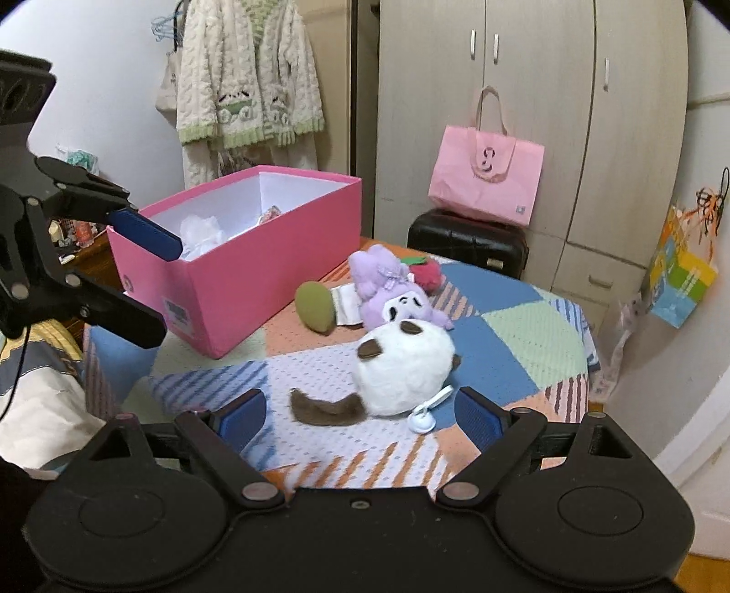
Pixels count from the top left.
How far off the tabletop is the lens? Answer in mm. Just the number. 226
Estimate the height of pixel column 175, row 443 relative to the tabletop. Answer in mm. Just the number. 151
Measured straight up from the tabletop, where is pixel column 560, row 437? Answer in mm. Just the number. 154
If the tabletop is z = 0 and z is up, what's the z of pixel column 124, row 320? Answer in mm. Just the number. 147
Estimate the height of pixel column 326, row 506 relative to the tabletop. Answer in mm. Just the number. 167
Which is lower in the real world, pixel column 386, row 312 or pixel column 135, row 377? pixel column 135, row 377
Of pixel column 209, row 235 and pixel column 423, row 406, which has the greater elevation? pixel column 209, row 235
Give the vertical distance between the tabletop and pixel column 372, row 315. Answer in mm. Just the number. 37
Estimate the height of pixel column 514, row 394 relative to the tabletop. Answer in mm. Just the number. 0
